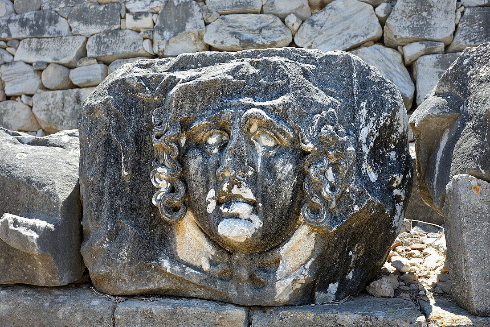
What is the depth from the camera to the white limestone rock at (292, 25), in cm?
521.9
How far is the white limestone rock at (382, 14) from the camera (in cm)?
500.8
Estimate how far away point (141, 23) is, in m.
5.570
